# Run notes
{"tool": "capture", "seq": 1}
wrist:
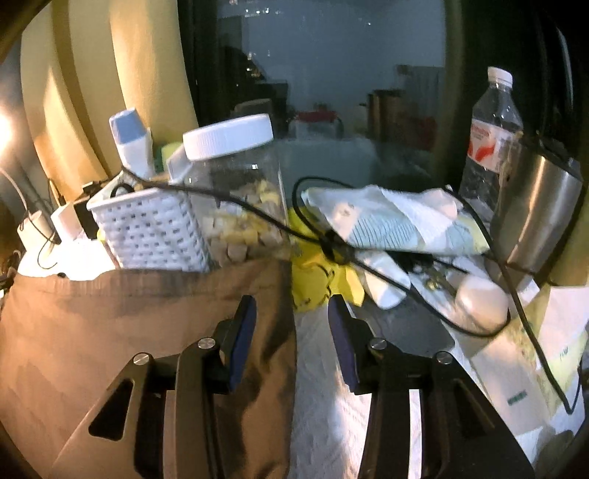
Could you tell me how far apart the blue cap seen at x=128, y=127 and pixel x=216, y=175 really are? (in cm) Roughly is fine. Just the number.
11
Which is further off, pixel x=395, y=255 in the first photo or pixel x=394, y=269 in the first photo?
pixel x=395, y=255 in the first photo
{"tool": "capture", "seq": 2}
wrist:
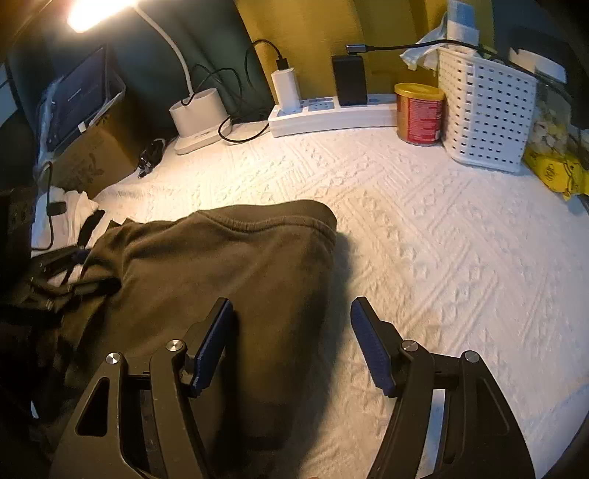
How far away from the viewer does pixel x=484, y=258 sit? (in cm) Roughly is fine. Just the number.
11
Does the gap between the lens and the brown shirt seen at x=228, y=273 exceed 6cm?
yes
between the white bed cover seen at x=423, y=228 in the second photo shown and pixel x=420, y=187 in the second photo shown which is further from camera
pixel x=420, y=187 in the second photo shown
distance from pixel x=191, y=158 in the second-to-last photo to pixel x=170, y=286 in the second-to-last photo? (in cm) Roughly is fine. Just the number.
11
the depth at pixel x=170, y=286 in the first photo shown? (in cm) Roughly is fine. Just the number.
17
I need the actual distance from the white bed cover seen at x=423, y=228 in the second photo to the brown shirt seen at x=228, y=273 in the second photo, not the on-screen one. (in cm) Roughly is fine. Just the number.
14
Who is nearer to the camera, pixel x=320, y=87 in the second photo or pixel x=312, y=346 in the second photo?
pixel x=312, y=346 in the second photo
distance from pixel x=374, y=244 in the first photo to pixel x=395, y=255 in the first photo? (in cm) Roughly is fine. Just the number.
5
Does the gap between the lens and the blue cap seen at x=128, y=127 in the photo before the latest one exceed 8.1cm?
yes
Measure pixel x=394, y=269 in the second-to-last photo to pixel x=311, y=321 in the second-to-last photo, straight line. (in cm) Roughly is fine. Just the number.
8
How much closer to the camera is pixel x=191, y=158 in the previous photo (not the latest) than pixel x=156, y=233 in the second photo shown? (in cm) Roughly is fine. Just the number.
4
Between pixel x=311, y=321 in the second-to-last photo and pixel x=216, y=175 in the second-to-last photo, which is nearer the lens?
pixel x=216, y=175 in the second-to-last photo
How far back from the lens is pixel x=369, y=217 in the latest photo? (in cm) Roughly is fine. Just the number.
16
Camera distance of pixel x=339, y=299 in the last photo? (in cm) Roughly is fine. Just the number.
13
